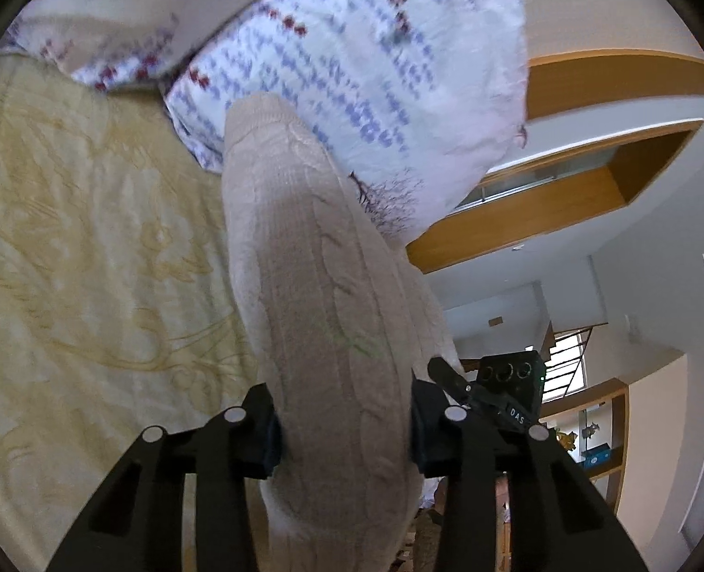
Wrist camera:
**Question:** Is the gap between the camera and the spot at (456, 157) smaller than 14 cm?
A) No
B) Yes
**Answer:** A) No

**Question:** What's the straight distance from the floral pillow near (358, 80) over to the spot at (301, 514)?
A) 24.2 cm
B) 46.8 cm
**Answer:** A) 24.2 cm

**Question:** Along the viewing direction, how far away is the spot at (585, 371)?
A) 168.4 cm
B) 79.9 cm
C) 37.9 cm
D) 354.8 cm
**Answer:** D) 354.8 cm

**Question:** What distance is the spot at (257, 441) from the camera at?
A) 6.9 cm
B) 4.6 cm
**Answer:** A) 6.9 cm

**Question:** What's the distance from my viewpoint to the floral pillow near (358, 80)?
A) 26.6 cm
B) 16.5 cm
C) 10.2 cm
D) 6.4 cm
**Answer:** B) 16.5 cm

